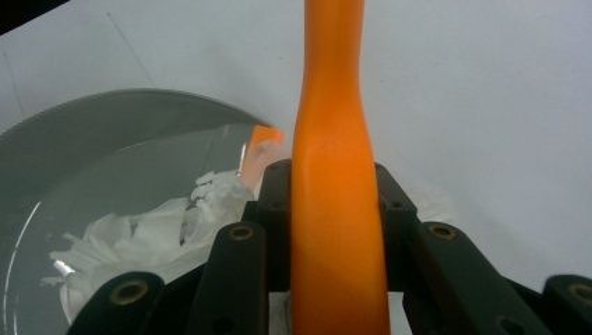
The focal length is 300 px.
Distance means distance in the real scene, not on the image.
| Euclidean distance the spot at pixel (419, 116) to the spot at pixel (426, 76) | 3 cm |
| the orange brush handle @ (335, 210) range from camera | 8 cm |
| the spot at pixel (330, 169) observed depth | 8 cm |
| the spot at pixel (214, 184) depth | 17 cm |
